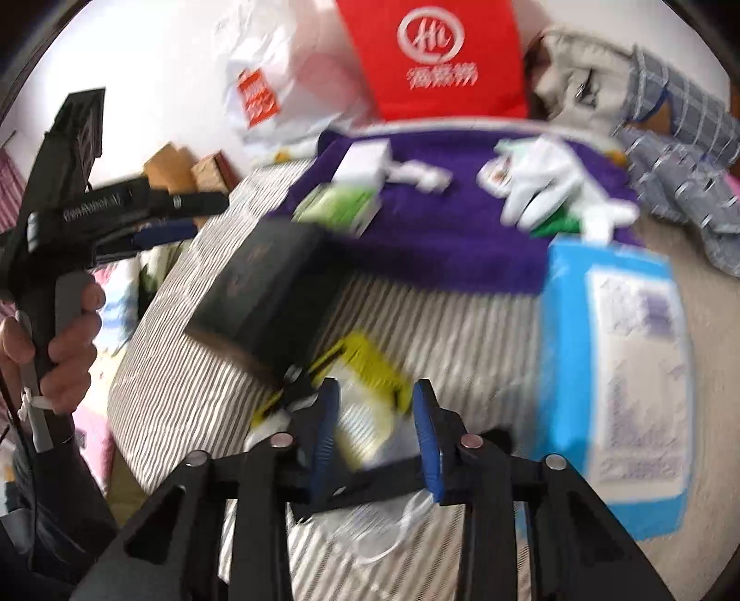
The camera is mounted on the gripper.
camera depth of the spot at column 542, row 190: 7.2 inches
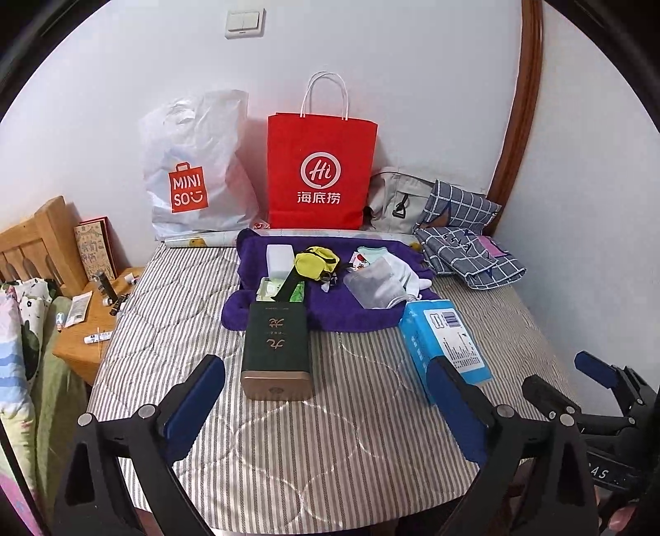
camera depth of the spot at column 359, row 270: 18.6 inches
